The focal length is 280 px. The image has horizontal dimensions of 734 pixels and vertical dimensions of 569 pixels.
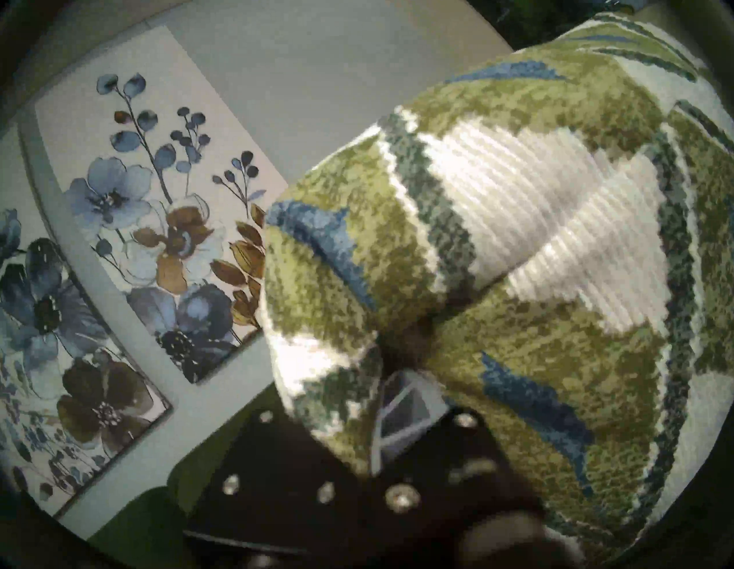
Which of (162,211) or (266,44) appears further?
(266,44)

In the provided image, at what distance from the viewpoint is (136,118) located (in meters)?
0.755

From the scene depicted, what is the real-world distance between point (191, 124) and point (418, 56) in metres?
1.158

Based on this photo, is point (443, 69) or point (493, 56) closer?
point (493, 56)

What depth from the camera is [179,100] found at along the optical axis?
81.8cm

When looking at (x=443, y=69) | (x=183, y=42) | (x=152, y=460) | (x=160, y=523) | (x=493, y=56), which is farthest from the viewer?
(x=443, y=69)

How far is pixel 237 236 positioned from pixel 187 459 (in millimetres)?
619

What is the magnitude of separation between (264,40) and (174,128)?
22.42 inches

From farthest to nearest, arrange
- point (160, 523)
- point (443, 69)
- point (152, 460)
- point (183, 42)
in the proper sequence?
1. point (443, 69)
2. point (183, 42)
3. point (152, 460)
4. point (160, 523)

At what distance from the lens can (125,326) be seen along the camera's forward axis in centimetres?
70.9

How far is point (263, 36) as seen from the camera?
38.96 inches

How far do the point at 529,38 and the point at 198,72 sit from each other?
1.393 m

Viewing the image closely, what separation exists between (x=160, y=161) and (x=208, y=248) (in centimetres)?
33.0

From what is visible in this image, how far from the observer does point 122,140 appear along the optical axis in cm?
73.4

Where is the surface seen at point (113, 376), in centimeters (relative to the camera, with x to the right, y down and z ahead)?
(-71.5, 26.0, 66.6)

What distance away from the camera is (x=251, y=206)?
2.879 feet

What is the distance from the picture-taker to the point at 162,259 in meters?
0.760

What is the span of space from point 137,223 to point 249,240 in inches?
13.27

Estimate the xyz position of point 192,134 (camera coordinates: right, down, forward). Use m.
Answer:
(-0.575, -0.496, 0.827)

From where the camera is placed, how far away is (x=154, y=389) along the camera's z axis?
0.709 metres

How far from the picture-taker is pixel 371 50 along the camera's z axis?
3.884ft

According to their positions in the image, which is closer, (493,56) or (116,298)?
(116,298)

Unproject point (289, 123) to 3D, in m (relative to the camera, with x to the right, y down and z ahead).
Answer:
(-0.287, -0.599, 0.985)
